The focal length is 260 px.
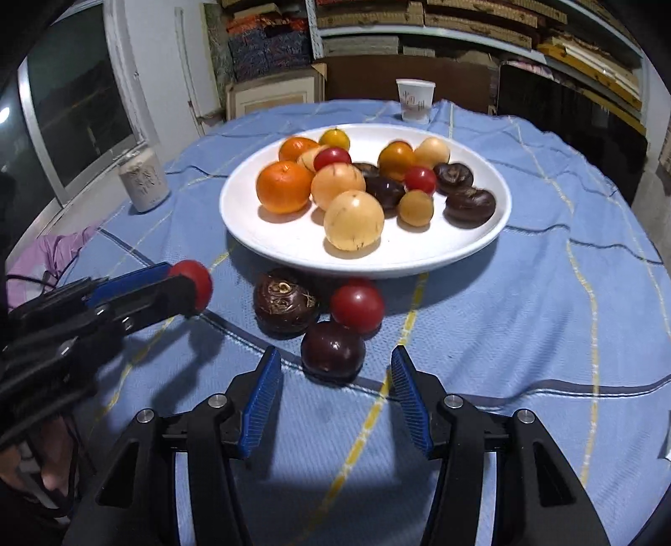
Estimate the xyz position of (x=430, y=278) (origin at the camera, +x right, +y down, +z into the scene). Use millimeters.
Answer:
(64, -5, 168)

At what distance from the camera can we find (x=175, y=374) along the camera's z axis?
5.38 inches

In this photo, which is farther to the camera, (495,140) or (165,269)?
(495,140)

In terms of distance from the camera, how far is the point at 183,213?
0.812 feet

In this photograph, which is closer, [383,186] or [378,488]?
[378,488]

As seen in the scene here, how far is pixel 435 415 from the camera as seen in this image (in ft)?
0.236

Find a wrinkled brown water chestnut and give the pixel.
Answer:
(285, 301)

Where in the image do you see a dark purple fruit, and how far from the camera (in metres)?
(334, 352), 0.117 metres

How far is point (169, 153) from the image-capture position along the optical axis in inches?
41.65

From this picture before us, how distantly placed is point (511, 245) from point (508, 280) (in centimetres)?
4.5

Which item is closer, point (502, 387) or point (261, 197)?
point (502, 387)

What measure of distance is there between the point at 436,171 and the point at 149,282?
0.794 ft

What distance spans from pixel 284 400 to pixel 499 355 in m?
0.122

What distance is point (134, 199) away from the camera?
0.889ft

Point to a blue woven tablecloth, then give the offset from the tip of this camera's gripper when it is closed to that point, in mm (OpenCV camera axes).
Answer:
(524, 303), offset (124, -25, 10)

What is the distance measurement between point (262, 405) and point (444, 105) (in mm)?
658

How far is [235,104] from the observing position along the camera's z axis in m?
1.182

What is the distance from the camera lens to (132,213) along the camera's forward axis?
296 mm

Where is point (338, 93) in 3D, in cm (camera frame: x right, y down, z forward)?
(0.5, -99.0, 106.2)

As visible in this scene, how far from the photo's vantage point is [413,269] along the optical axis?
130 millimetres

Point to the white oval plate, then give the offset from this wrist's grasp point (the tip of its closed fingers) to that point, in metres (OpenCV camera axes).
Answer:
[273, 240], offset (-0.050, -0.072, 0.061)
